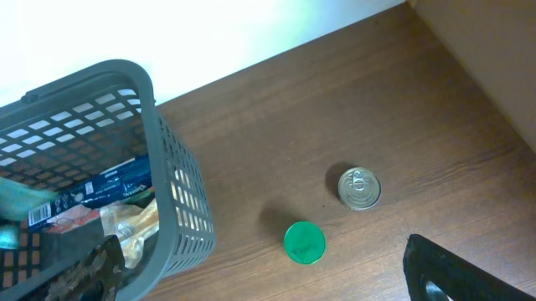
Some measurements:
Query: Which horizontal direction in the frame leads the basket seen at <85, 124> to the green-lidded jar seen at <306, 245>?
Result: Right
Query: As seen in the frame, should the green-lidded jar seen at <306, 245> be carried up or down to reach the basket seen at <85, 124>?
Result: Up
Query: Quick check: is the green-lidded jar seen at <306, 245> narrow enough for fingers that open to 3 centimeters? Return a boolean.
Result: False
